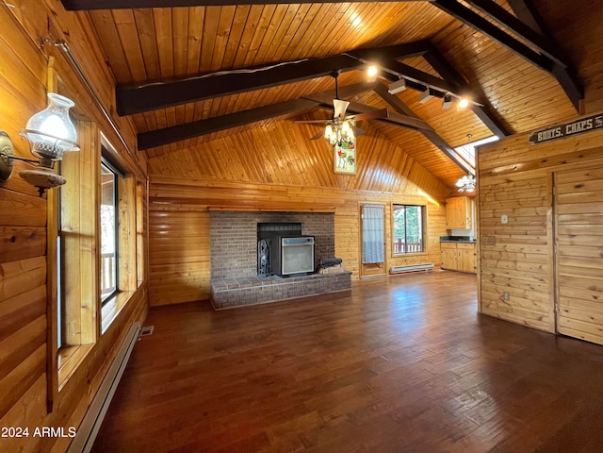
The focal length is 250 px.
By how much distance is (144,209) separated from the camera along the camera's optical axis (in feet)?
13.6

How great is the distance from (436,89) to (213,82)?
3.35 meters

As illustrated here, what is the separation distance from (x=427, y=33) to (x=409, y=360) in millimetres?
4734

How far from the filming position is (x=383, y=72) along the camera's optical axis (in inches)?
162

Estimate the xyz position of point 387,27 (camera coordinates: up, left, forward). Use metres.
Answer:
(2.66, -1.16, 3.34)

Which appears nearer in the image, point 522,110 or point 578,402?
point 578,402

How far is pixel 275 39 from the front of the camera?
2.52 metres

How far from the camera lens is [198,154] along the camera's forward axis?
16.8 ft

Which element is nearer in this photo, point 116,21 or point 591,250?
point 116,21

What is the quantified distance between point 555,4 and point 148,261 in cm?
689

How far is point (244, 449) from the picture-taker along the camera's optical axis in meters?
1.67

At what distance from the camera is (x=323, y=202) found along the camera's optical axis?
6582mm

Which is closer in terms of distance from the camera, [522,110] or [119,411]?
[119,411]

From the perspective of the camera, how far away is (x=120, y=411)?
79.7 inches

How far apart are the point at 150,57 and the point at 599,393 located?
16.1 ft

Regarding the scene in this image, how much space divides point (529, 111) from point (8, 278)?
5772 millimetres

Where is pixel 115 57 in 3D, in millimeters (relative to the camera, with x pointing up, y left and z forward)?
(1372, 1510, 2020)

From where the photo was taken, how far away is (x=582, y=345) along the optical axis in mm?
3105

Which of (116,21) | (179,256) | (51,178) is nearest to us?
(51,178)

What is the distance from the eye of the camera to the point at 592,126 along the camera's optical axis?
3.15 meters

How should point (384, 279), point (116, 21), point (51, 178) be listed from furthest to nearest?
1. point (384, 279)
2. point (116, 21)
3. point (51, 178)

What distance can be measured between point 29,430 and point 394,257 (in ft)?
25.8

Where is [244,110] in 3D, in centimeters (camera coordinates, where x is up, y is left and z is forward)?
(187, 93, 404)
